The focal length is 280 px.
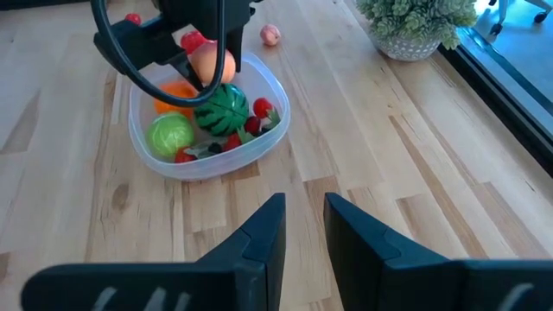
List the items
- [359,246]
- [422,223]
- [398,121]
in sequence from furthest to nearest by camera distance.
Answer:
[398,121] > [422,223] > [359,246]

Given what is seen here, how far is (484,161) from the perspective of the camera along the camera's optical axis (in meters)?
0.332

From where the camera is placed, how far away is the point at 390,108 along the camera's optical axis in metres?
0.380

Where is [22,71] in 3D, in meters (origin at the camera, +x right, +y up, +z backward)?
(-0.392, 0.130, -0.421)

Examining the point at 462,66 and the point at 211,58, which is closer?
the point at 211,58

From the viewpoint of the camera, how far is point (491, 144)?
1.135 feet

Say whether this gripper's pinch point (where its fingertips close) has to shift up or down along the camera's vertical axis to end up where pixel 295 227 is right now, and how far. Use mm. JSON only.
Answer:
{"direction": "down", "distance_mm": 52}

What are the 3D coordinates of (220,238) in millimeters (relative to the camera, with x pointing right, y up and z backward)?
(-61, -79, -278)

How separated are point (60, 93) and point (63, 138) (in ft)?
0.293

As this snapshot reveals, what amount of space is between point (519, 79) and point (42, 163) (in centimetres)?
270.4

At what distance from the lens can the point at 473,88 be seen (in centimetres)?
40.2

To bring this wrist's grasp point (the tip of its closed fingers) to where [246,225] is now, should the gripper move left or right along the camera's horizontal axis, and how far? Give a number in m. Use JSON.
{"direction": "left", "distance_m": 0.020}

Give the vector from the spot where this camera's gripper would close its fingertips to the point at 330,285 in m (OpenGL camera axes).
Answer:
(0.033, -0.097, -0.145)

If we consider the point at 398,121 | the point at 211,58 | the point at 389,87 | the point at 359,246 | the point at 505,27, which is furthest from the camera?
the point at 505,27

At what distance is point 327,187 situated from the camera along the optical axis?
12.23 inches

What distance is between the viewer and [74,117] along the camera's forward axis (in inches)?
14.50

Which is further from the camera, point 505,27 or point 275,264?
point 505,27

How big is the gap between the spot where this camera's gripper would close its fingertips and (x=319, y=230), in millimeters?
184

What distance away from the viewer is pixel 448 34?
35.7 cm

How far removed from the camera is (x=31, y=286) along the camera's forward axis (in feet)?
0.119

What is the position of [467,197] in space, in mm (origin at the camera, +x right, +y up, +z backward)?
(203, -43, -304)

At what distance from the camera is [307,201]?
0.301m

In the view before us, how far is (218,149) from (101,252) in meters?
0.151

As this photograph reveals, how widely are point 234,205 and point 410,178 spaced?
0.199 meters

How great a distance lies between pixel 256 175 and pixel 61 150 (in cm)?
24.0

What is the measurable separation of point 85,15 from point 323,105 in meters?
0.476

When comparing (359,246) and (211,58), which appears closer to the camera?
(359,246)
